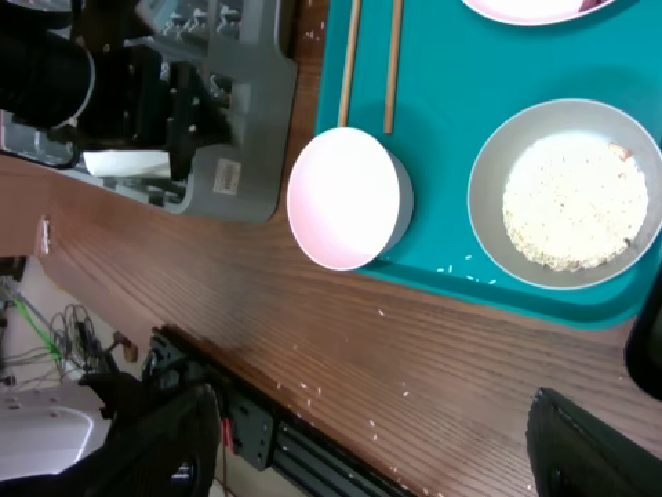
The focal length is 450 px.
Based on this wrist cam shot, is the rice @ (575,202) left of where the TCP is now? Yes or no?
No.
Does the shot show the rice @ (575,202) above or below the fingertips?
Above.
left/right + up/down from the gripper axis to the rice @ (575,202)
5.5 inches to the right, 1.1 inches down.
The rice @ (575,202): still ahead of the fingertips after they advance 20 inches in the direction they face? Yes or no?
No.
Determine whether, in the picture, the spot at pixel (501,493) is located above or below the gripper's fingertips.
Below.
